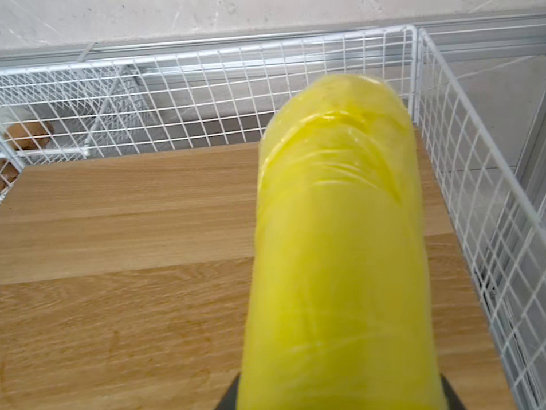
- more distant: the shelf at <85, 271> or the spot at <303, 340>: the shelf at <85, 271>
